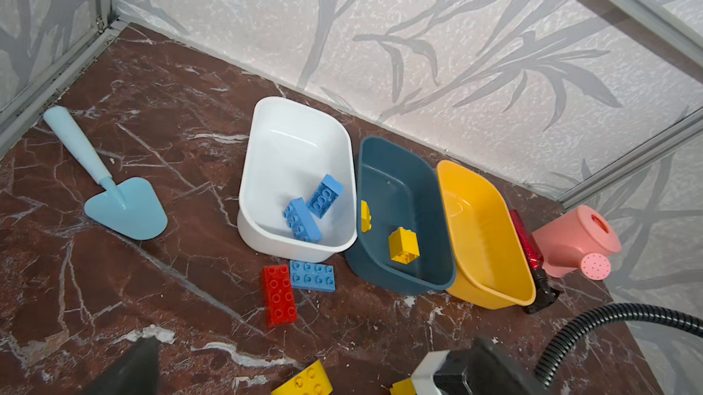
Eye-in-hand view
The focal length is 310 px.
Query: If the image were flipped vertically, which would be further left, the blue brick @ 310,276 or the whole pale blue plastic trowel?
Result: the whole pale blue plastic trowel
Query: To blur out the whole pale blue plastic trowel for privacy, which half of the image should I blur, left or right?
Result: left
